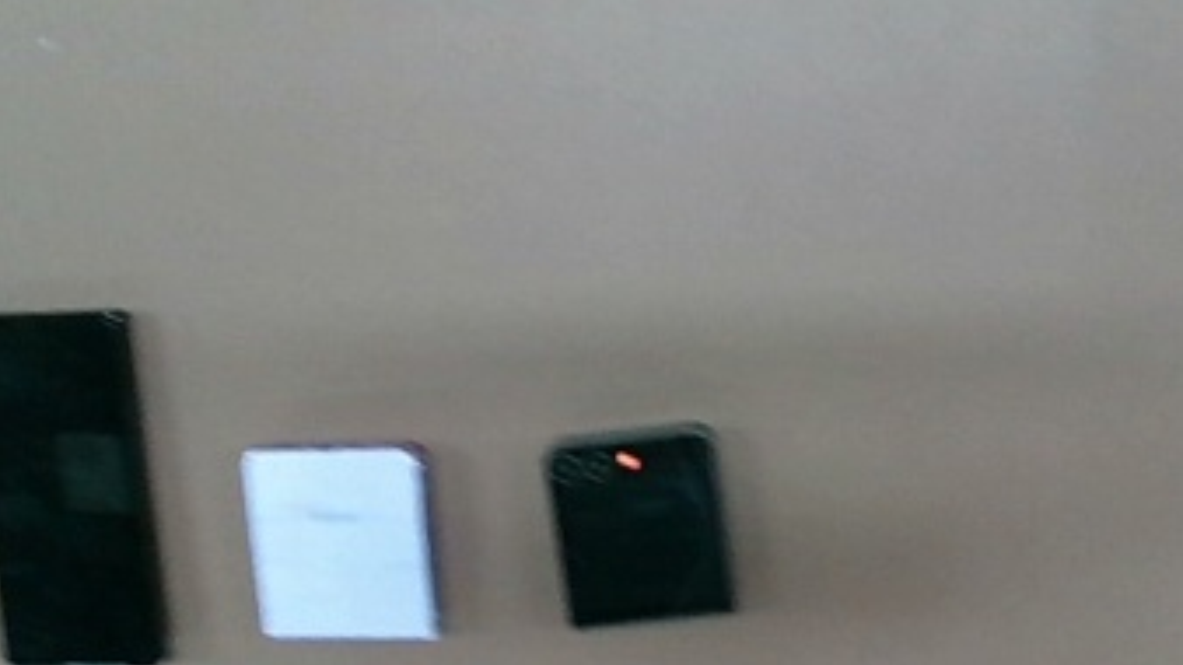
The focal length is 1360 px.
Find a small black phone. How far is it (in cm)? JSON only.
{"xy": [57, 421], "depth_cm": 56.5}
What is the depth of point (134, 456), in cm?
57.1
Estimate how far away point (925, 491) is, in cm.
57.4
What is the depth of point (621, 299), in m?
0.557
